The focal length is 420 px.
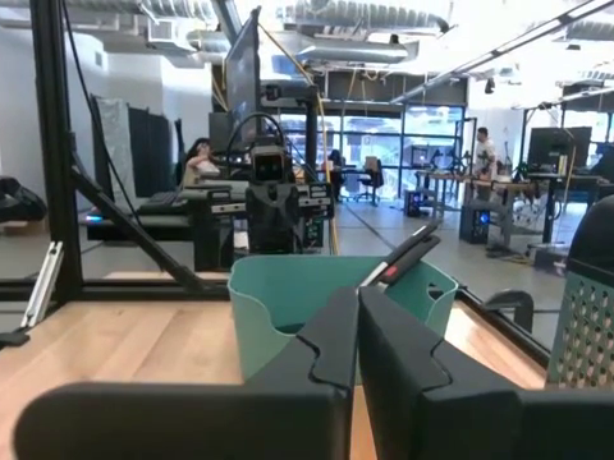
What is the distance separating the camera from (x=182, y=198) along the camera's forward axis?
49.92 inches

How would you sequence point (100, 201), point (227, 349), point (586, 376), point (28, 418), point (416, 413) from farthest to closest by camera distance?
point (100, 201)
point (227, 349)
point (586, 376)
point (416, 413)
point (28, 418)

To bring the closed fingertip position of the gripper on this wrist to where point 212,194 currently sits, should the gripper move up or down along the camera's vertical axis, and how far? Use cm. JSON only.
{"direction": "up", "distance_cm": 7.0}

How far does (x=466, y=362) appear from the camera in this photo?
65mm

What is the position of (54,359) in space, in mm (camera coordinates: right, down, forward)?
(-327, 168, 544)

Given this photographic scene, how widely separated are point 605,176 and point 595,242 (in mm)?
4329

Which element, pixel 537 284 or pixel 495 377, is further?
pixel 537 284

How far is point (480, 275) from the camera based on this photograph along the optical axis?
3660mm

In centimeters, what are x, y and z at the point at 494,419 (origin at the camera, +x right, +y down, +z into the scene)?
(1.8, 1.8, 3.8)

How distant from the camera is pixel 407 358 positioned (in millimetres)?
67

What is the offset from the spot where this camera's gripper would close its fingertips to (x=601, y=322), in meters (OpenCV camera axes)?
(0.235, 0.059, 0.229)

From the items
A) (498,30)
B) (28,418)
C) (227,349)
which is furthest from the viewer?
(498,30)

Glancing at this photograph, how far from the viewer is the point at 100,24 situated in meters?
4.59

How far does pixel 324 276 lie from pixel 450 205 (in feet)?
17.54

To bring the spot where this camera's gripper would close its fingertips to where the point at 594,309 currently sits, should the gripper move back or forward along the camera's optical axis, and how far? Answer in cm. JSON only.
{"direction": "forward", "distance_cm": 23.8}

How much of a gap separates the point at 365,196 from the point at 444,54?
2093mm

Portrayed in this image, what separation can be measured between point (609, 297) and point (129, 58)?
19.722 feet

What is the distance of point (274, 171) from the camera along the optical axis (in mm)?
619

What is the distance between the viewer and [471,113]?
17.969 ft

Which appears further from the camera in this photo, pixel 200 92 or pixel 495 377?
pixel 200 92

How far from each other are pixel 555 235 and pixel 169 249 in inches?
175.36

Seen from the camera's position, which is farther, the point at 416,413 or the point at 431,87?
the point at 431,87

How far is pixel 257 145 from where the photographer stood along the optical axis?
0.65 meters

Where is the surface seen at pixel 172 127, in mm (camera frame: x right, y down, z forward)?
(-1849, -1418, 5772)

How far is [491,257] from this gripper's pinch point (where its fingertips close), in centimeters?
472.8

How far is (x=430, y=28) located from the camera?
436.8 centimetres

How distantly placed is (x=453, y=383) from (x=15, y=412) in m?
0.52
